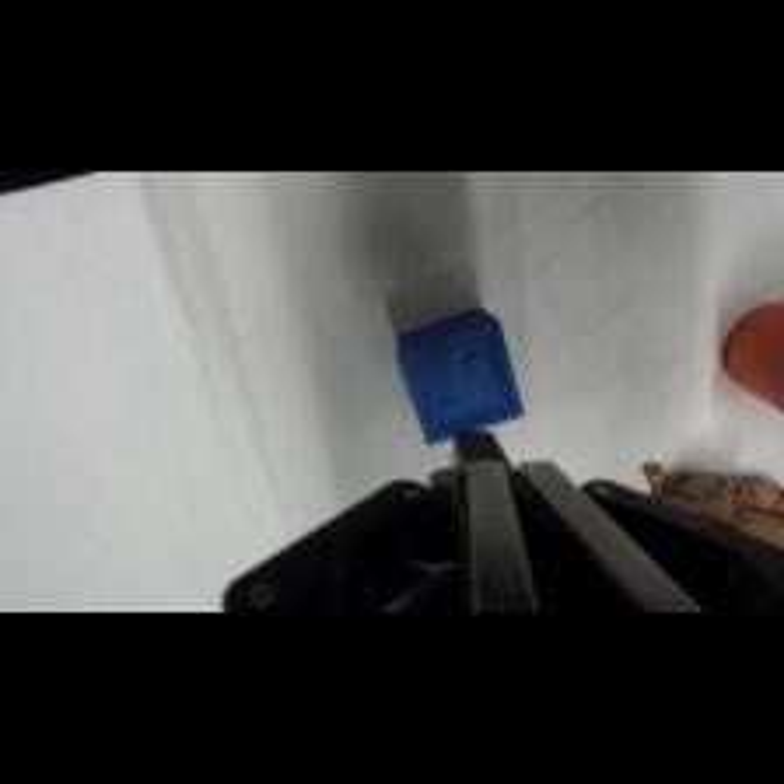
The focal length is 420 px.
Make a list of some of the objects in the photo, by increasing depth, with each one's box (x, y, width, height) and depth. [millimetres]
blue cube: [399, 308, 126, 136]; 223 mm
brown patterned object: [644, 462, 140, 88]; 248 mm
orange cup: [724, 304, 60, 109]; 251 mm

